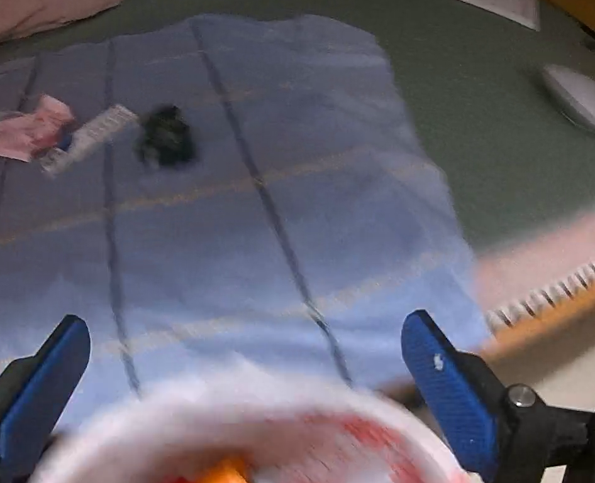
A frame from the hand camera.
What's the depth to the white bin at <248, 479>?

26.3 centimeters.

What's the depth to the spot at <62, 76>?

54.0 centimeters.

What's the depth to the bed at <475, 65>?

58.0 centimeters.

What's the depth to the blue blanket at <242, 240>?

36.2 centimeters.

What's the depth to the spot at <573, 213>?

40.1 centimeters.

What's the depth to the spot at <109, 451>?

18.6 centimeters.

